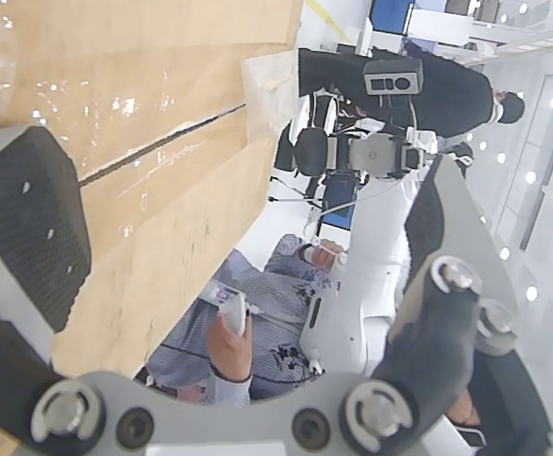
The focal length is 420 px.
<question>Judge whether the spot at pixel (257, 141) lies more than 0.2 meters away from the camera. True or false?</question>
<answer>true</answer>
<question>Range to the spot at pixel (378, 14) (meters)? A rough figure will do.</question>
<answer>7.34</answer>
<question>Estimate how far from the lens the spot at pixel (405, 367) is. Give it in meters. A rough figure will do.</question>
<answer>0.07</answer>
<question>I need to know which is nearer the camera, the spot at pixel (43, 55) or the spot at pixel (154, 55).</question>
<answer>spot at pixel (43, 55)</answer>
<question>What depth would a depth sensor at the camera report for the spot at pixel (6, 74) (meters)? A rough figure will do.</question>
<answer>0.08</answer>
